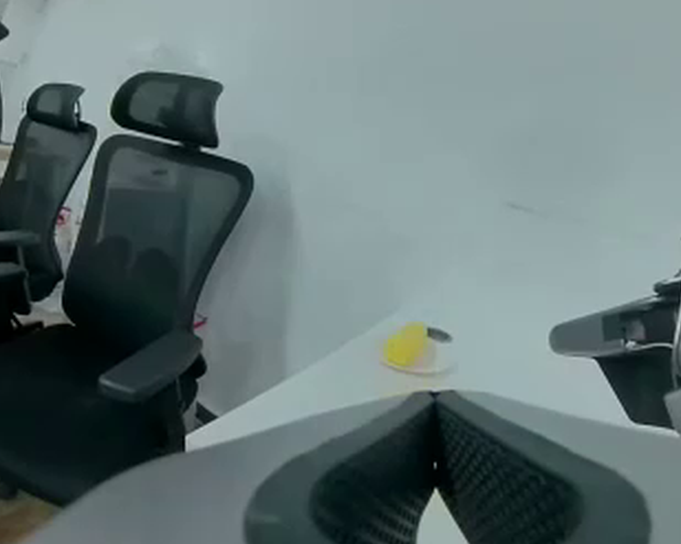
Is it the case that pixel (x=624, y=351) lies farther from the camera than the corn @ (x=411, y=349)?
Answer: No
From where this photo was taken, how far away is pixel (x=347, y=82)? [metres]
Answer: About 0.865 m
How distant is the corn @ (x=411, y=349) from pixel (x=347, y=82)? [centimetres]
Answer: About 74.7 cm
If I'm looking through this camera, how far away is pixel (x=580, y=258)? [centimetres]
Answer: About 61.7 cm
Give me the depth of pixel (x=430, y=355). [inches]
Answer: About 23.4 in
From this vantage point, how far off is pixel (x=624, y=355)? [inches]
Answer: About 7.5 in
